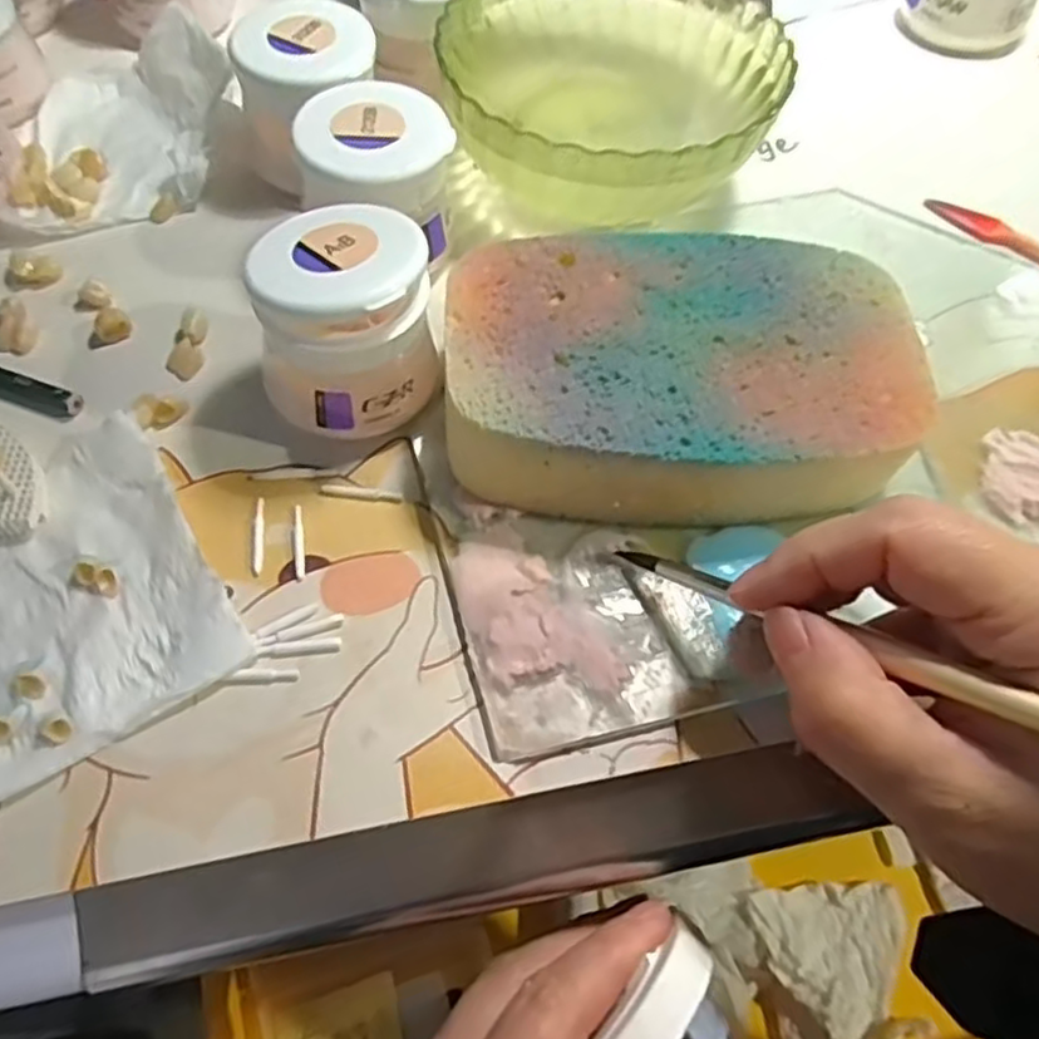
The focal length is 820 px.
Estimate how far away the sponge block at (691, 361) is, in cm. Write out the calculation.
Endpoints: (444, 377), (935, 381)
Actual size ≈ 14.6 cm
Apparent size = √((935 - 444)² + (381 - 377)²) = 491 px
Distance = focal length · actual size / apparent size = 820 · 14.6 / 491 = 24.4 cm
